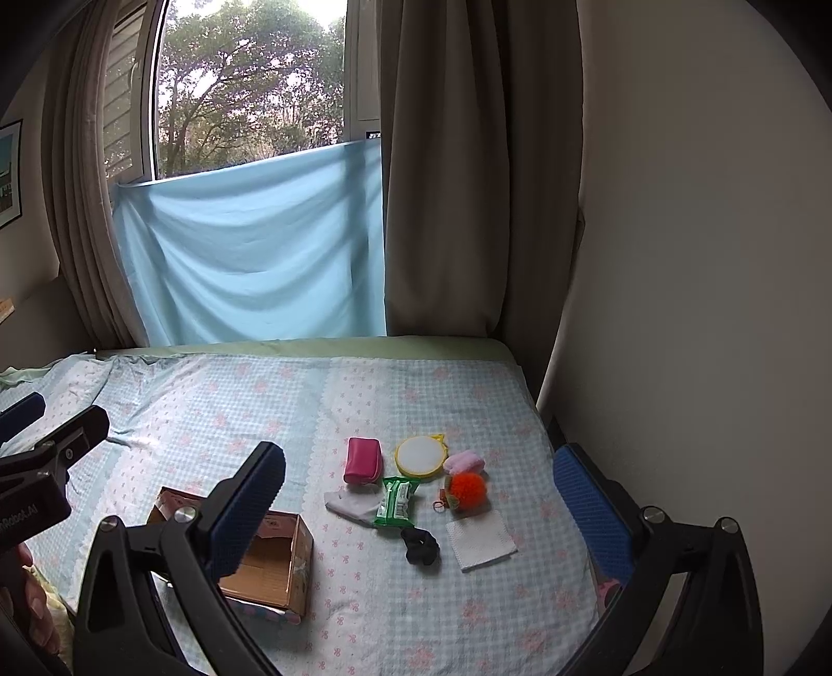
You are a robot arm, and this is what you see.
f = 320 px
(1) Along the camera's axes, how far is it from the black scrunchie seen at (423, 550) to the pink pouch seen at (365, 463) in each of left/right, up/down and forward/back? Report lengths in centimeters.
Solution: 11.3 centimeters to the left; 11.2 centimeters up; 14.2 centimeters forward
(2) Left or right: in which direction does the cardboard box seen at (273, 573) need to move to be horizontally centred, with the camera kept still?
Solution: right
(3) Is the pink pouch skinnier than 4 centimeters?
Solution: no
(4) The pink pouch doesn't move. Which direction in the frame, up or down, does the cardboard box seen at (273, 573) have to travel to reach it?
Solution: up
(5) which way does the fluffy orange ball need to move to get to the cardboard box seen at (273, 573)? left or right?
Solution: left
